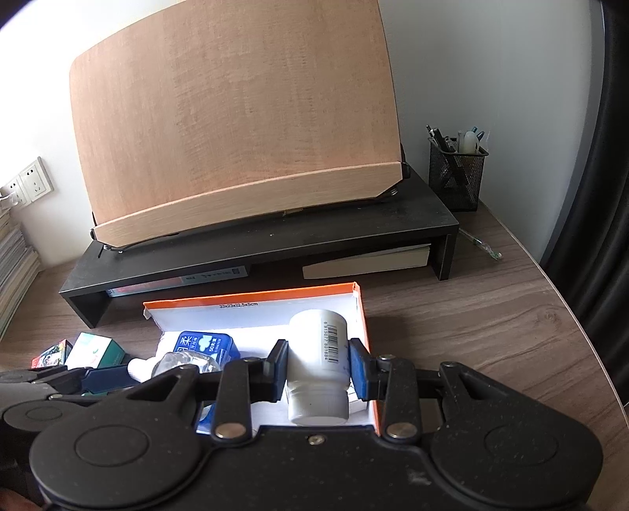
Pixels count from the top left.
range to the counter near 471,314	27.1cm
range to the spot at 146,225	29.6cm
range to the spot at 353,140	27.9cm
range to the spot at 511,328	24.9cm
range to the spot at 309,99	25.8cm
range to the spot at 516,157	42.5cm
